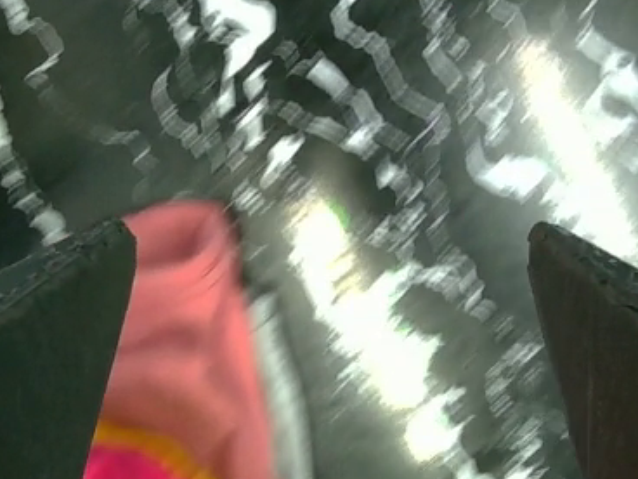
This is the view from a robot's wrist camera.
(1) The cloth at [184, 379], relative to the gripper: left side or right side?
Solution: left
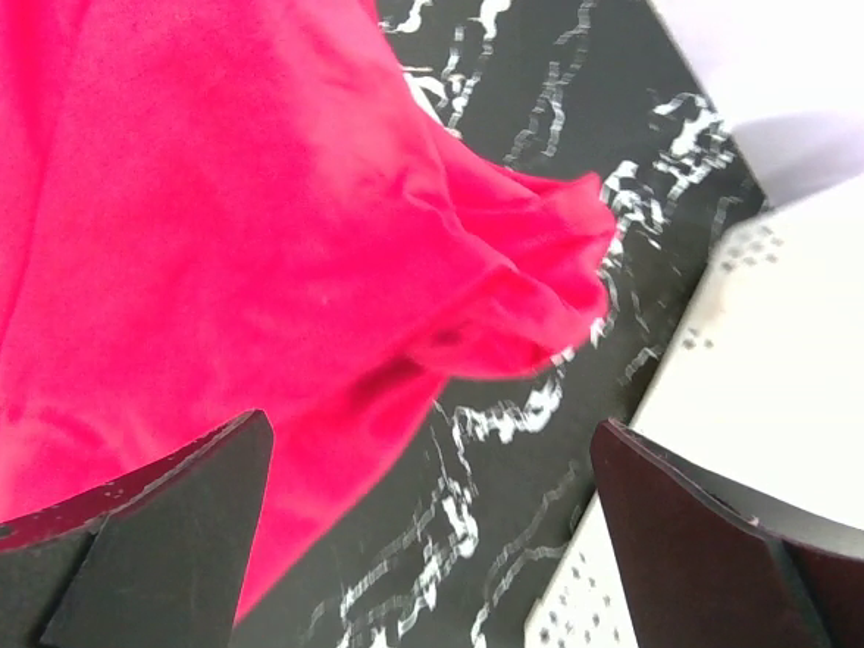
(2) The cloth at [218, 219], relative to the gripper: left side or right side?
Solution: left
